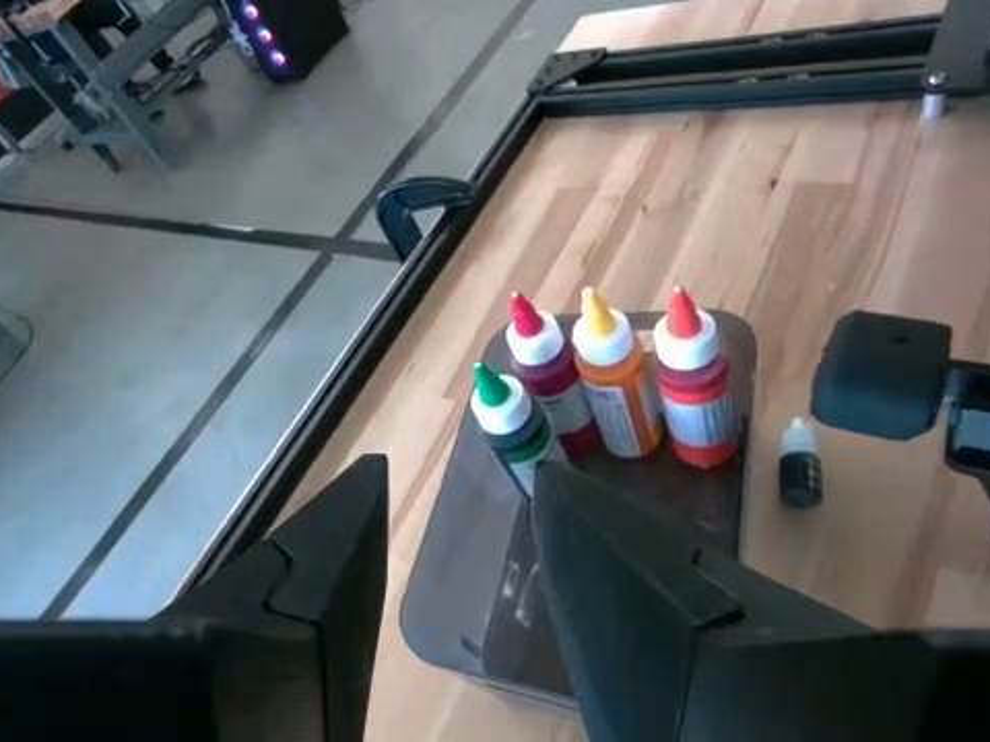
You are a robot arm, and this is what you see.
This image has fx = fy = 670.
Question: The small dark bottle located at x=801, y=462 closer than 20 centimetres to the fingertips?
Answer: nope

